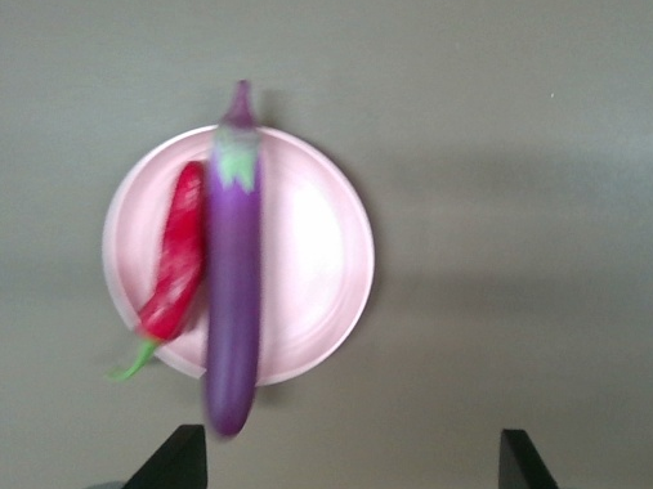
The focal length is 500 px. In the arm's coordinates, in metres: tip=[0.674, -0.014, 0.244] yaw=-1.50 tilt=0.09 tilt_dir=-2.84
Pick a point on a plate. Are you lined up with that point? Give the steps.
Plate: pixel (318, 251)
Going straight down, the gripper lands at: (365, 298)
Error right in the image ≈ -0.036 m
Error up in the image ≈ 0.035 m
Image right, in the arm's axes = (cos(yaw), sin(yaw)) = (cos(-1.50), sin(-1.50)) = (0.071, -0.997)
Image up, in the arm's axes = (-sin(yaw), cos(yaw)) = (0.997, 0.071)
Move = error right × image right + error up × image up = -0.036 × (0.071, -0.997) + 0.035 × (0.997, 0.071) = (0.032, 0.038) m
Goal = tip + move = (0.674, -0.014) + (0.032, 0.038) = (0.706, 0.024) m
Length of the move = √(0.032² + 0.038²) = 0.050 m
Lined up (within 0.02 m)? 0.050 ≥ 0.02, so no
